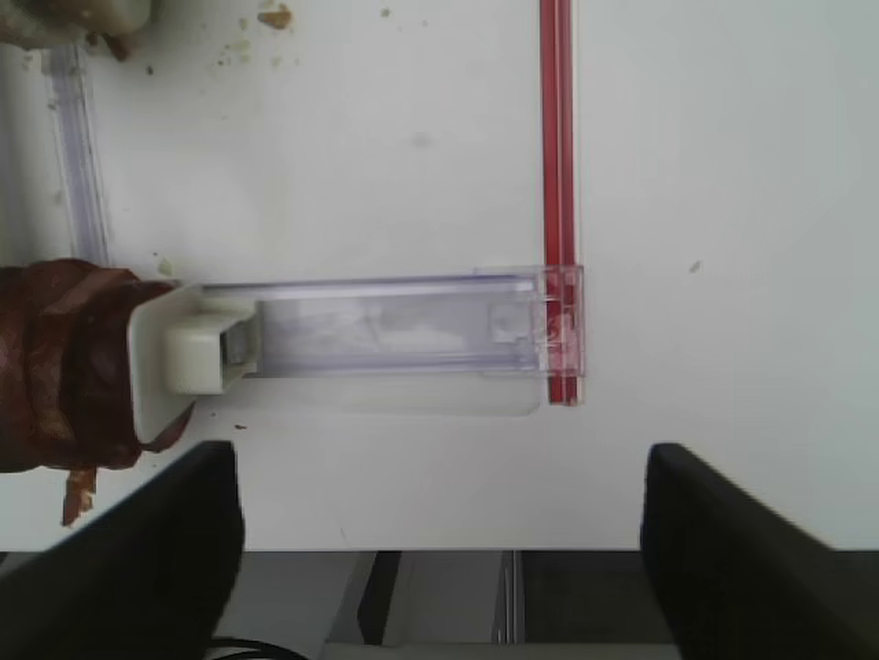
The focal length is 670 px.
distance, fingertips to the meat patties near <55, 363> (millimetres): 118
